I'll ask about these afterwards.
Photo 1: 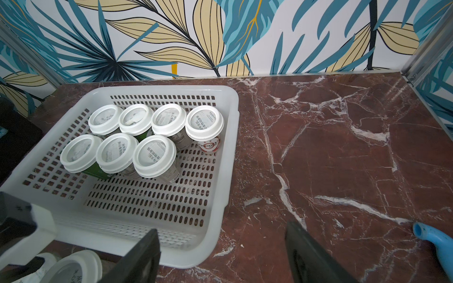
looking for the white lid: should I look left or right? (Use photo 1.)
left
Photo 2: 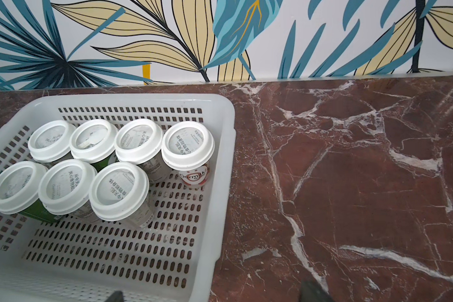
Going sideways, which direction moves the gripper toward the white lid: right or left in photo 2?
left
